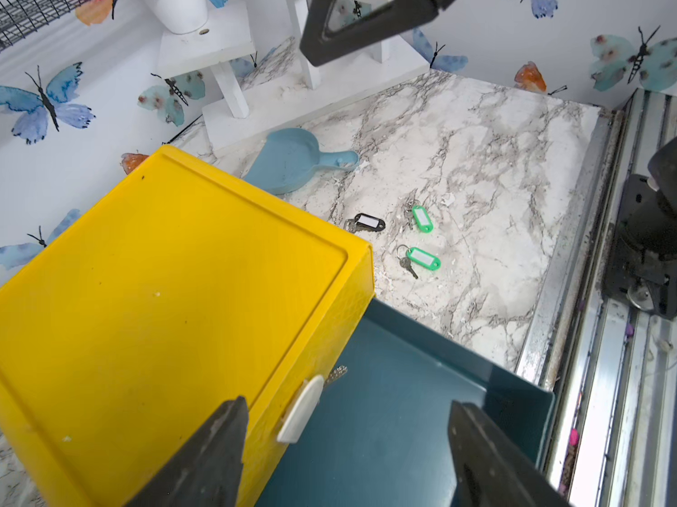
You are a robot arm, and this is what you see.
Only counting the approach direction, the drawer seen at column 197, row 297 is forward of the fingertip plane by 8.8 centimeters.
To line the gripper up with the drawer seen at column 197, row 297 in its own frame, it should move 8.9 centimeters to the left and 2.4 centimeters down.
